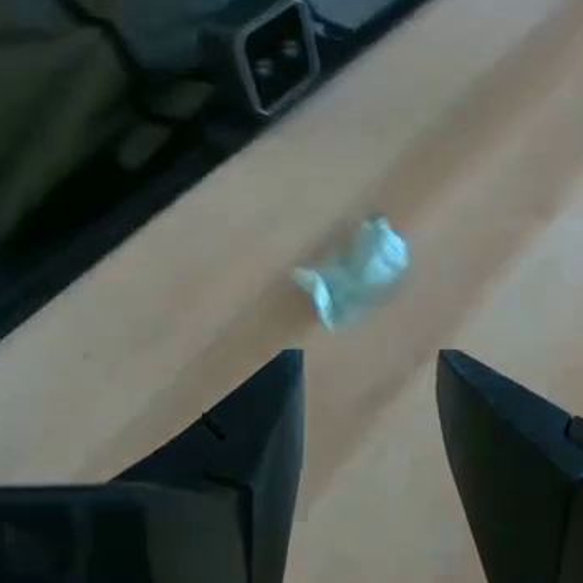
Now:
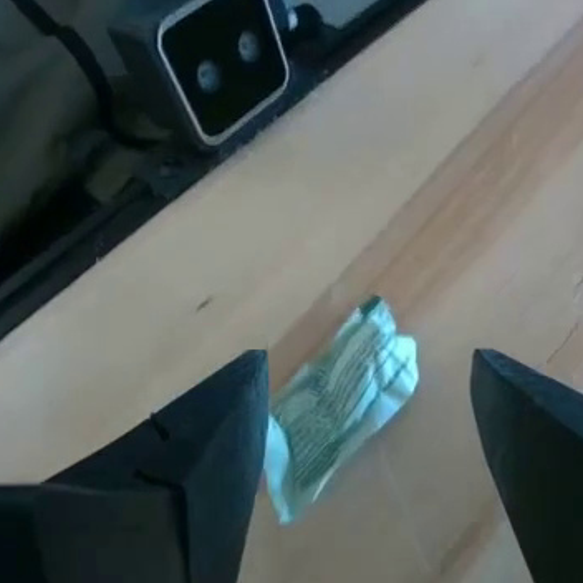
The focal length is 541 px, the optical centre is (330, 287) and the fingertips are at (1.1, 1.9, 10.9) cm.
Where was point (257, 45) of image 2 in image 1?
[299, 46]
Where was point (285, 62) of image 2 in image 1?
[314, 58]
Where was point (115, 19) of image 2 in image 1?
[203, 28]
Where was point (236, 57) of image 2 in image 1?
[281, 55]
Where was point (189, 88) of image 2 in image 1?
[255, 76]
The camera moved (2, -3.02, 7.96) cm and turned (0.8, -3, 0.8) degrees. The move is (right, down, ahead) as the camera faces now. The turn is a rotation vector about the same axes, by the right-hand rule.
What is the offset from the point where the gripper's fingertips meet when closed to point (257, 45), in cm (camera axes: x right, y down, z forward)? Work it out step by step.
Match in image 1: (299, 46)
Lens distortion: small
Without the rotation = (299, 46) rotated by (-0.8, 3, -0.8) degrees = (324, 56)
Parallax in x = 324 - 257 = 67 px
Pixels from centre = 324 - 330 = -6 px
Depth = (focal length * move right - pixels from centre * move ahead) / parallax = (541 * 2 - (-6) * 7.96) / 67 = (1082 - (-47.76)) / 67 = 1129.76 / 67 = 16.9 cm
Right of the camera = (x - centre x) * depth / focal length = (257 - 330) * 16.9 / 541 = -2.3 cm
Down from the camera = (y - centre y) * depth / focal length = (45 - 287) * 16.9 / 541 = -7.6 cm
Offset = (right, down, depth) - fingertips = (-2.3, -7.6, 16.9) - (1.1, 1.9, 10.9) = (-3.4, -9.5, 6.0) cm
Is that point where the fingertips would close? no
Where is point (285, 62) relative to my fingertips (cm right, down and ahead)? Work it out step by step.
Match in image 1: (314, 58)
Lens distortion: small
Without the rotation = (314, 58) rotated by (-0.8, 3, -0.8) degrees = (339, 67)
Parallax in x = 339 - 285 = 54 px
Pixels from centre = 339 - 330 = 9 px
Depth = (focal length * move right - pixels from centre * move ahead) / parallax = (541 * 2 - 9 * 7.96) / 54 = (1082 - 71.64) / 54 = 1010.36 / 54 = 18.7 cm
Right of the camera = (x - centre x) * depth / focal length = (285 - 330) * 18.7 / 541 = -1.6 cm
Down from the camera = (y - centre y) * depth / focal length = (62 - 287) * 18.7 / 541 = -7.8 cm
Offset = (right, down, depth) - fingertips = (-1.6, -7.8, 18.7) - (1.1, 1.9, 10.9) = (-2.7, -9.7, 7.8) cm
Is that point where the fingertips would close? no
